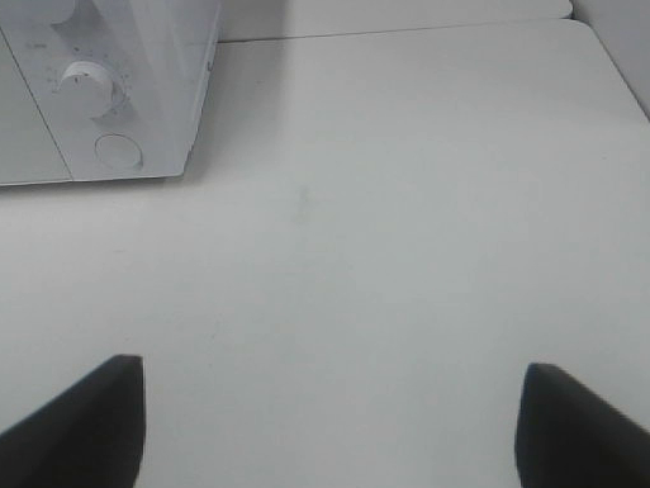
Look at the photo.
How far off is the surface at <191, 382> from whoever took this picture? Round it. 41 cm
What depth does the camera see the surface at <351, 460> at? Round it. 36 cm
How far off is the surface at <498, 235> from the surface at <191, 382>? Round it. 24 cm
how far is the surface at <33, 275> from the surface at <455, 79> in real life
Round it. 41 cm
